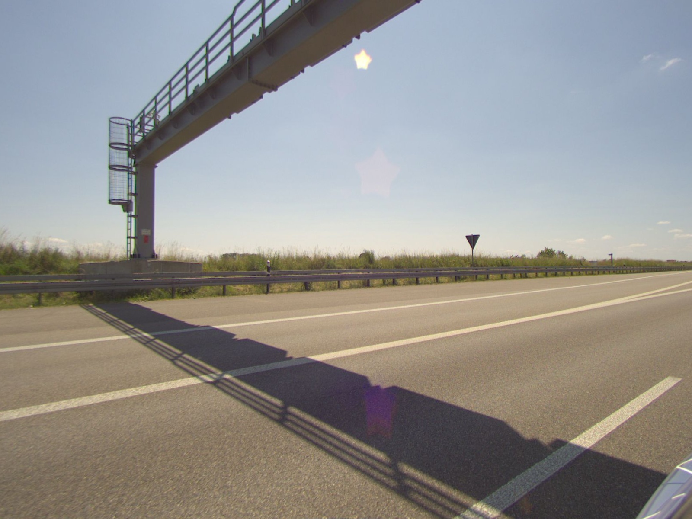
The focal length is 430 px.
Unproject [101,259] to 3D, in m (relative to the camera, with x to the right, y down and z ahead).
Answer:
(-9.79, 0.01, 17.22)

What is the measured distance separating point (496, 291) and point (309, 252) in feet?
33.8

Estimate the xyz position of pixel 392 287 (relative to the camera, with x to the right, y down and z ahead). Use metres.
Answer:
(2.29, 1.31, 20.95)

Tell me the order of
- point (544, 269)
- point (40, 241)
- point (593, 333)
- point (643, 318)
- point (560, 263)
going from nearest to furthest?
1. point (593, 333)
2. point (643, 318)
3. point (40, 241)
4. point (544, 269)
5. point (560, 263)

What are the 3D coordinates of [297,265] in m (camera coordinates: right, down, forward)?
(-2.60, 0.33, 23.08)

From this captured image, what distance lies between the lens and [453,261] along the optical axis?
3167 cm

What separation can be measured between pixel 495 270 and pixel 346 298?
18.3 m

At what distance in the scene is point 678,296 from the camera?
16.7 metres

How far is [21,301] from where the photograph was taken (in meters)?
13.3

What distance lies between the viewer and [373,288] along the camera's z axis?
20.4 metres

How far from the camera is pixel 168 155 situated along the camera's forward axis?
16.1m

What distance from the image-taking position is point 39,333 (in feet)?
26.9

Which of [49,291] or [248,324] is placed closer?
[248,324]

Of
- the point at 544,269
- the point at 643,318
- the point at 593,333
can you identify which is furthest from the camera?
the point at 544,269

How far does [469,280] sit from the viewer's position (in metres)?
27.1

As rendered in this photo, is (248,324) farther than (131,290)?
No

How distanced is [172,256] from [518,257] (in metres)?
31.9

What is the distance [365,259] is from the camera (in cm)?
2676

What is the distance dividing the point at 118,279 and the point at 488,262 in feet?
91.2

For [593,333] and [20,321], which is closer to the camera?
[593,333]

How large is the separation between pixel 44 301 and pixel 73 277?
3.37 feet

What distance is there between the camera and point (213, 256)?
21122 mm

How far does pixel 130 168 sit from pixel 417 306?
1251 cm
